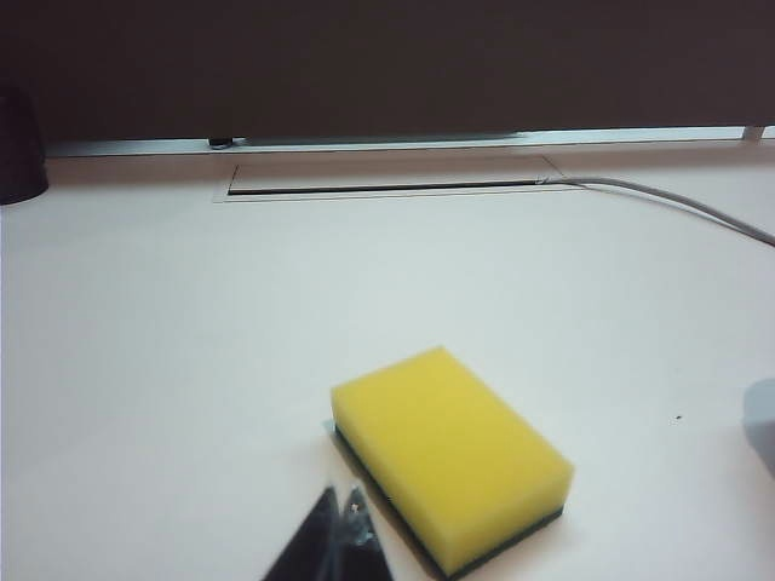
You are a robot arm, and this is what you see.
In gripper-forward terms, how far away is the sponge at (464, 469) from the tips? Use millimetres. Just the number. 110
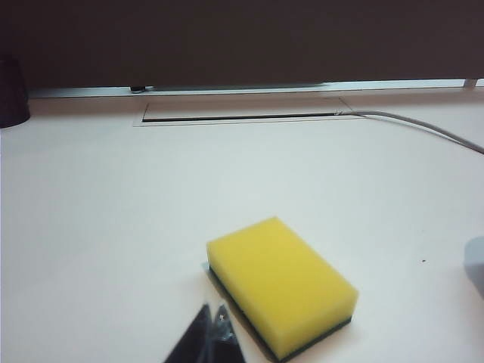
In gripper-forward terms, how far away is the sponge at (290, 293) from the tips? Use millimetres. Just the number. 110
